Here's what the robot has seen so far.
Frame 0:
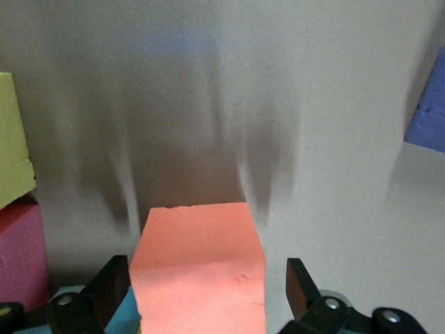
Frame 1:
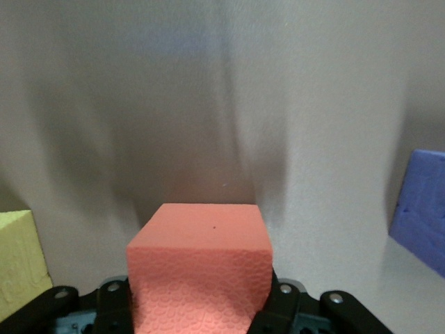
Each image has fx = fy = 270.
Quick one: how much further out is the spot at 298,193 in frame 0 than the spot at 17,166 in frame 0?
3.5 cm
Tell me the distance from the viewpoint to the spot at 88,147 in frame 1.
15.7 cm
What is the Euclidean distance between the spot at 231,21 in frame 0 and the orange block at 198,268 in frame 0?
12.2 cm
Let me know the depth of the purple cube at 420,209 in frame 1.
15.1 cm
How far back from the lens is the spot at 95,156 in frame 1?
15.9 cm
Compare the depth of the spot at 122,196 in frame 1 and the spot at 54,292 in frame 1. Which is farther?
the spot at 122,196 in frame 1
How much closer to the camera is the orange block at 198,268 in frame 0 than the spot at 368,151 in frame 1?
4.5 cm
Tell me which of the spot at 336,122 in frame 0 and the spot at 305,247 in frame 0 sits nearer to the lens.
the spot at 336,122 in frame 0
